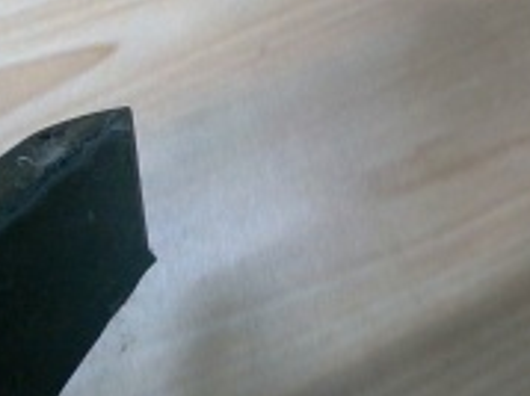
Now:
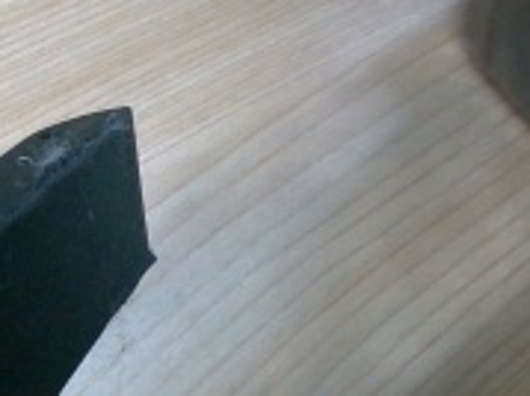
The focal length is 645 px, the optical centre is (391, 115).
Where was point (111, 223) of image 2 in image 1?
on the gripper
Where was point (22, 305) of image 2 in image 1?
on the gripper
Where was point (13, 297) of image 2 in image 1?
on the gripper
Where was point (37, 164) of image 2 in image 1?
on the gripper
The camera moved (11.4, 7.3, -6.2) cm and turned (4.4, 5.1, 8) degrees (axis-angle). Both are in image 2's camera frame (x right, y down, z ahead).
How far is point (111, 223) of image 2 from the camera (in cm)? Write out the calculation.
Match in image 1: it moves with the camera, so can't triangulate
Estimated depth ≈ 7.8 cm
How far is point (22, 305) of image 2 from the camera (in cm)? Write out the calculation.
Match in image 1: it moves with the camera, so can't triangulate
Estimated depth ≈ 6.4 cm
